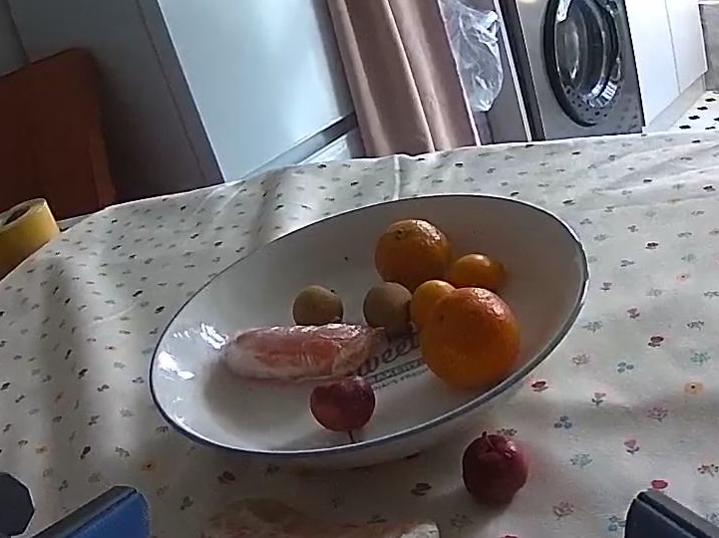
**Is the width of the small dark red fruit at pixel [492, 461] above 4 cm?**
Nope.

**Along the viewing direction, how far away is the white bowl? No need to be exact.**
33 cm.

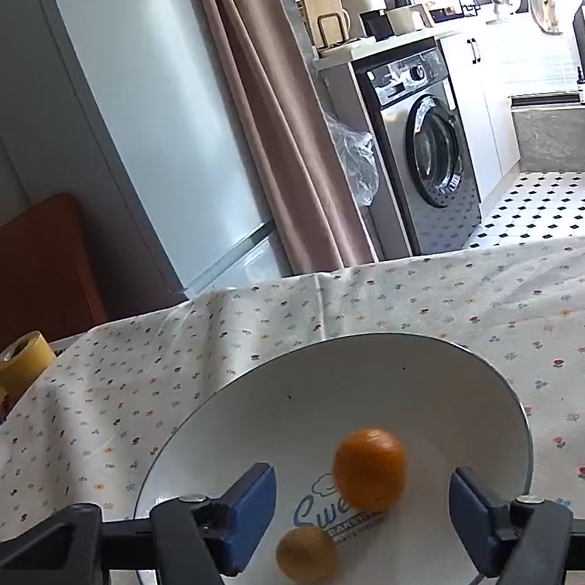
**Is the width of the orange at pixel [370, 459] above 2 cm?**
Yep.

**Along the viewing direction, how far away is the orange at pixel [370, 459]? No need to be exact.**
23 cm.

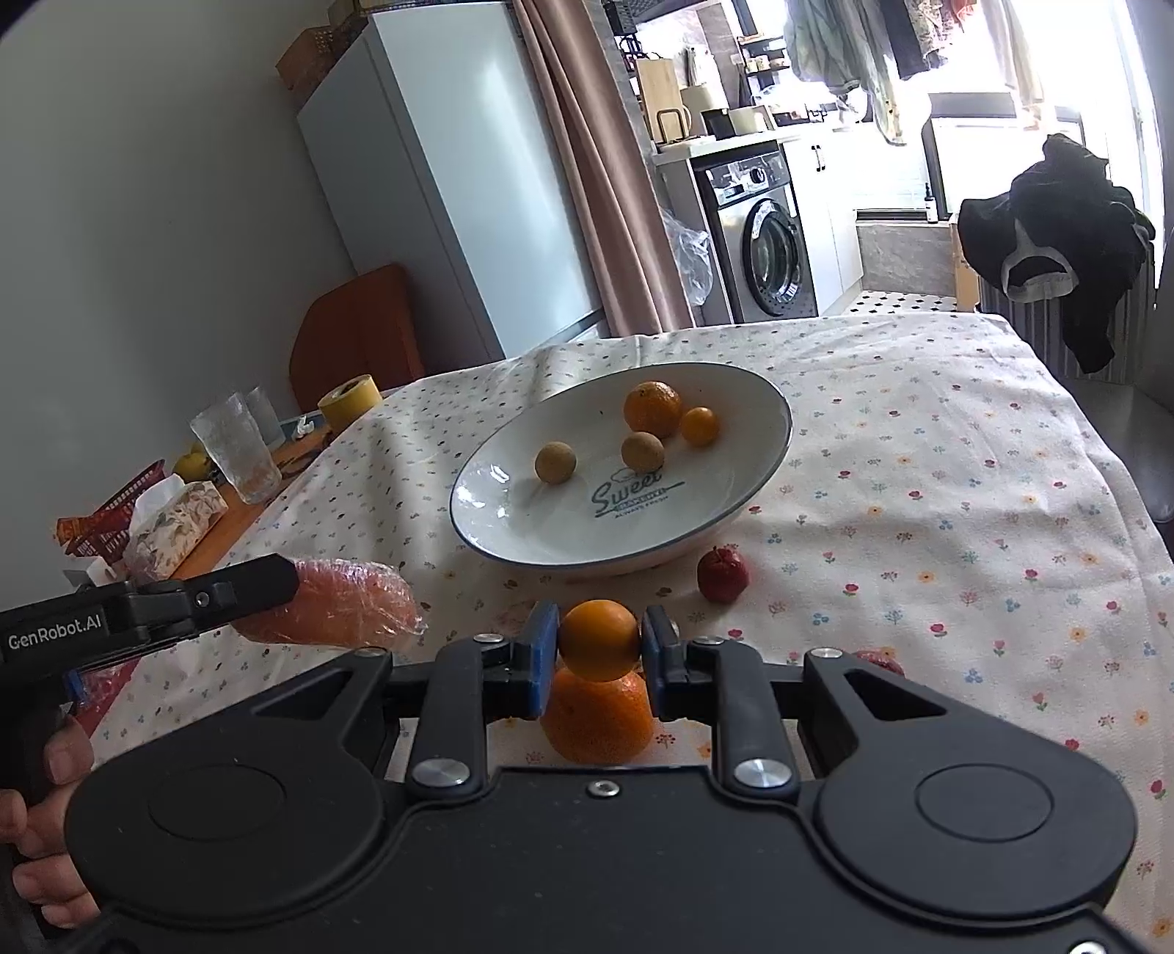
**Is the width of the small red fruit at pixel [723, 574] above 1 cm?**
Yep.

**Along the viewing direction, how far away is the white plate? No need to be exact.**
31 cm.

